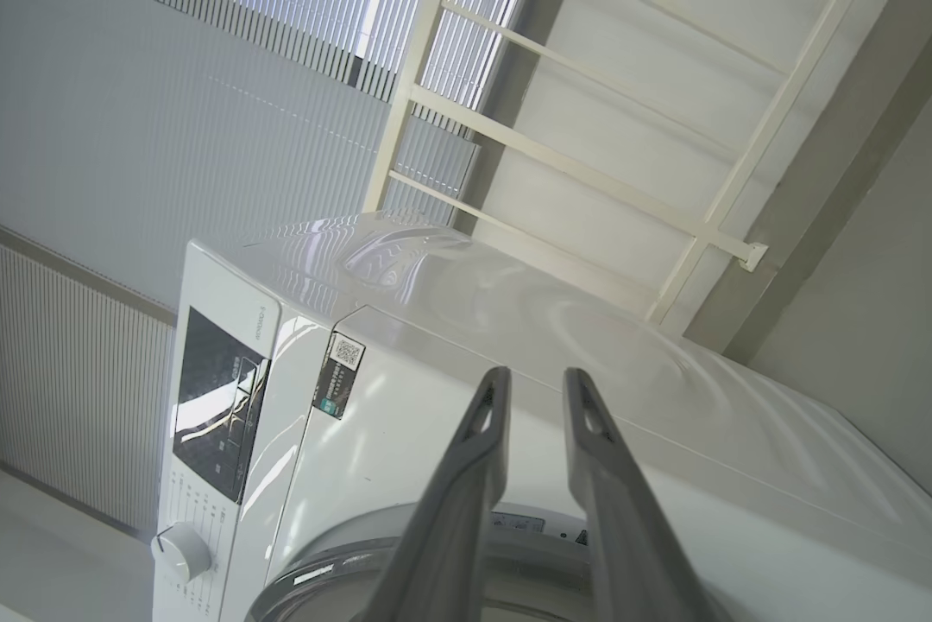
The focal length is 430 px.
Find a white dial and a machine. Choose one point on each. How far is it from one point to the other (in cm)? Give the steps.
White dial: pixel (178, 547), depth ≈ 35.9 cm
Machine: pixel (355, 316), depth ≈ 32.1 cm
Offset across the image ≈ 26.6 cm
Depth offset = 35.9 − 32.1 = 3.8 cm
Total distance = √(offset across the image² + depth offset²) = √(26.6² + 3.8²) = 26.9 cm
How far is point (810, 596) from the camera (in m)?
0.292
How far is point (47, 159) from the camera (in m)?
1.104
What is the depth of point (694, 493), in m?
0.282
